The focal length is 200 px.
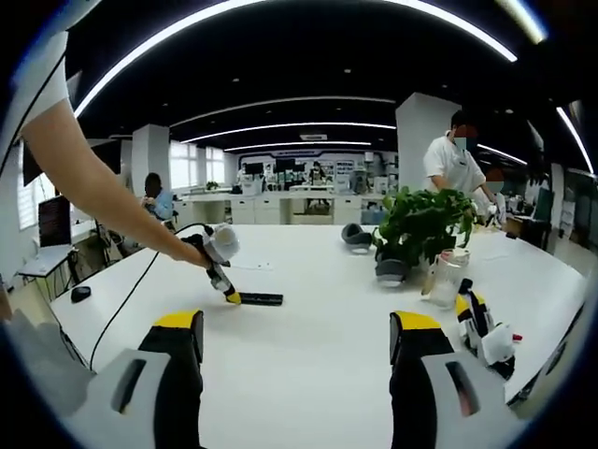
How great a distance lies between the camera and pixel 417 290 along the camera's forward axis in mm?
482

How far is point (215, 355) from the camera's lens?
0.292 m

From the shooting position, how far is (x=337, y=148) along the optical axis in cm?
468.1

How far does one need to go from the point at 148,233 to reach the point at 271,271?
43.8 cm

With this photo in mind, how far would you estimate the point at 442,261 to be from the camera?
36.3 centimetres

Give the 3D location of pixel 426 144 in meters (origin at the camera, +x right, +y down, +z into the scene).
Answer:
(1.640, -1.035, 1.953)

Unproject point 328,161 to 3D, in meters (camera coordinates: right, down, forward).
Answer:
(0.794, -1.644, 4.782)

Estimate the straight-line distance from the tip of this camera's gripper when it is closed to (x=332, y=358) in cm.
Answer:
25.7

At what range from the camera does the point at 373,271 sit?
62.4 centimetres

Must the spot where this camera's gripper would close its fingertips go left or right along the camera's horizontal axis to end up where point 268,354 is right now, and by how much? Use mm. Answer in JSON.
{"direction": "left", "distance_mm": 64}

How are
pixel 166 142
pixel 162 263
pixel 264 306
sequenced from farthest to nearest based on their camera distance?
1. pixel 166 142
2. pixel 162 263
3. pixel 264 306

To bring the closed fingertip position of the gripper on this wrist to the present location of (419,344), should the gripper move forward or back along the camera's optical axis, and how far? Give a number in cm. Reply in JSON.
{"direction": "back", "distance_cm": 6.0}

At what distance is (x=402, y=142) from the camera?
99.58 inches

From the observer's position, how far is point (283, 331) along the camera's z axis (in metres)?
0.375

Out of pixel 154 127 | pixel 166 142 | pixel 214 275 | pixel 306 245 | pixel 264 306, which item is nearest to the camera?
pixel 214 275

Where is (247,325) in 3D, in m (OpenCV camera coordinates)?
(-0.111, 0.219, 0.390)

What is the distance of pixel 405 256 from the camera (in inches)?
19.84

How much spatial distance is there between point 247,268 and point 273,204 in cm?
215.4

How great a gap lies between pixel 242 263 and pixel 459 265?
69.0 cm

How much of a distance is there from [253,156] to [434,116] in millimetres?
4322

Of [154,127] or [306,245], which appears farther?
[154,127]

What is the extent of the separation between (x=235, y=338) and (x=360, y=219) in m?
2.570

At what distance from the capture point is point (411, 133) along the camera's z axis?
7.167 ft

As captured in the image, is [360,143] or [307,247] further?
[360,143]

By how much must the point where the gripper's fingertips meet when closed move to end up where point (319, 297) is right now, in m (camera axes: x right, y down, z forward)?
(0.047, 0.135, 0.371)

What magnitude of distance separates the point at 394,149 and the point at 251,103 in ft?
12.116

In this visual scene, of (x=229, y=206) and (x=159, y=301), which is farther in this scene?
(x=229, y=206)
